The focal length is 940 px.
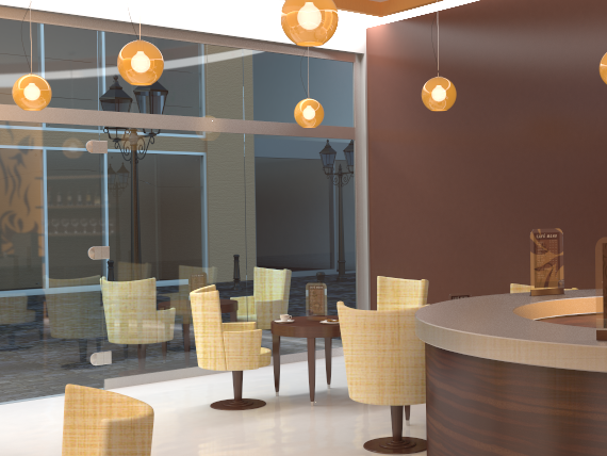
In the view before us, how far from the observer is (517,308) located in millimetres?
5103

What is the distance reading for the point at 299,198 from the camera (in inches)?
415

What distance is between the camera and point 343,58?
10901 mm

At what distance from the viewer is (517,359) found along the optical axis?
12.5ft

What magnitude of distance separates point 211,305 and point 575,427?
455 centimetres

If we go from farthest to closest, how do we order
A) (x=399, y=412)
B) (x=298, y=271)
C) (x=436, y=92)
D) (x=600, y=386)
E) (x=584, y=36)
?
(x=298, y=271), (x=584, y=36), (x=436, y=92), (x=399, y=412), (x=600, y=386)

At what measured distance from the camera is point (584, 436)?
366cm

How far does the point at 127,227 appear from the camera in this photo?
9260 millimetres

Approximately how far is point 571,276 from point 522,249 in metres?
0.69

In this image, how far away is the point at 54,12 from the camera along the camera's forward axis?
874 centimetres

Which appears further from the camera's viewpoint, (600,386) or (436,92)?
(436,92)

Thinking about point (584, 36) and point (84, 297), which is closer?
point (584, 36)

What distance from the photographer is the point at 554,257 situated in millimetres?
5820

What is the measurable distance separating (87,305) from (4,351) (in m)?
0.86

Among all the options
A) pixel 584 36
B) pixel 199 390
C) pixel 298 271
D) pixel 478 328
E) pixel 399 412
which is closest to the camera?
pixel 478 328

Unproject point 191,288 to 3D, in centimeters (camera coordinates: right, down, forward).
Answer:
(-113, 61, 969)

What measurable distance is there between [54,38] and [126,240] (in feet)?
6.49

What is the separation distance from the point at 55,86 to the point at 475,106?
4.12 meters

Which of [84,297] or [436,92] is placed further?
[84,297]

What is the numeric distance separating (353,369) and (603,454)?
292 centimetres

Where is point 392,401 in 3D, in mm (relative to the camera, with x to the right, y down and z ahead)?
(592, 1150, 6255)

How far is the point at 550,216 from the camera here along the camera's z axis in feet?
28.9

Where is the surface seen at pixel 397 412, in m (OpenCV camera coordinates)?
(0.66, 1.28, 6.54)
